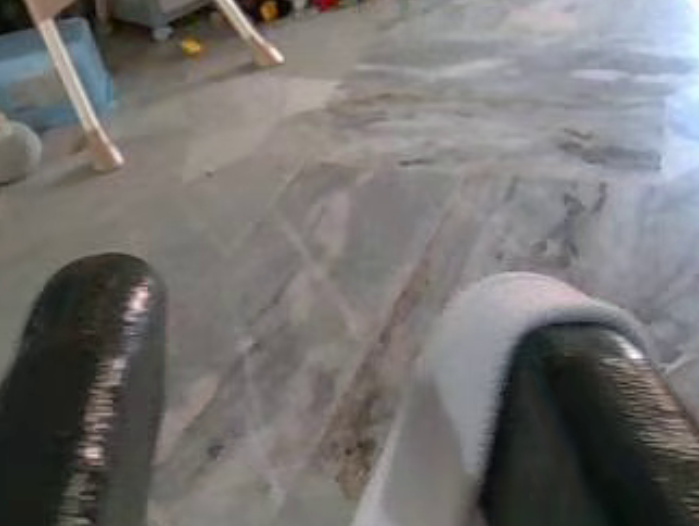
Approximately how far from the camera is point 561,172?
1.520m

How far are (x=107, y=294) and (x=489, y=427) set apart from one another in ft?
0.129

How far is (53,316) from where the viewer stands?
0.084 metres

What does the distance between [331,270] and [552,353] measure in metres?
1.291

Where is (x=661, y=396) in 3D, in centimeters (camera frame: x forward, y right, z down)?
(7.8, 2.6, 1.1)

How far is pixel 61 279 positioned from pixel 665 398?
0.200 feet

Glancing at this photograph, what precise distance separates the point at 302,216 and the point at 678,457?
1.435 m

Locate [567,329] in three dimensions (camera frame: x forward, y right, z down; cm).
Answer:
(8.0, 1.9, 0.6)

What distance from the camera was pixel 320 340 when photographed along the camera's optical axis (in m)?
1.248

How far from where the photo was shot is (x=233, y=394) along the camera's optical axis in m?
1.178

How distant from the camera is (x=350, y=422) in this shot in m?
1.118

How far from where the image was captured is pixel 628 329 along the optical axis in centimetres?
8.2

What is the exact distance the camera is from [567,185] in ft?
4.879

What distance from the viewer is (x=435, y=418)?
92 mm

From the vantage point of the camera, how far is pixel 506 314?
3.25 inches

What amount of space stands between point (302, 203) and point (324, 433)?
53.0 centimetres

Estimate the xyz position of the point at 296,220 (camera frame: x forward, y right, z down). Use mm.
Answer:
(1491, -91, -72)
